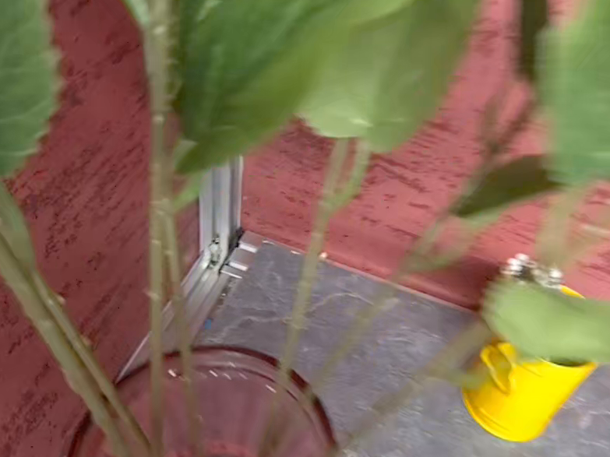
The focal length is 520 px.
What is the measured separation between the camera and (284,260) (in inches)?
23.28

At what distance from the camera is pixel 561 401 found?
0.415 metres

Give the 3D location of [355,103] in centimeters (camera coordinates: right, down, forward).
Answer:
(1.8, -3.6, 17.4)

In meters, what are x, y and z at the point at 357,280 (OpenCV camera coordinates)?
(0.062, 0.056, 0.579)

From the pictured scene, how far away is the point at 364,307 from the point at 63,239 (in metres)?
0.288

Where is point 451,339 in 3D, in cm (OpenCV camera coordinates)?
(15.8, 11.1, 53.5)

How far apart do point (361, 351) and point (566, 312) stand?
1.350 ft

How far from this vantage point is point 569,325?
111 mm

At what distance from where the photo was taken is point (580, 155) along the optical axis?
10.4 cm

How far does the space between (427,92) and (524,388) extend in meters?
0.313

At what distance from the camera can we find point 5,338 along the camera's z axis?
0.348 m

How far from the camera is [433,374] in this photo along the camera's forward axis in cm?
49.6

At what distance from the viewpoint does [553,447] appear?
1.479 feet

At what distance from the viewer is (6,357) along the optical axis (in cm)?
35.2

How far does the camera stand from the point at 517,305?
11.9 centimetres
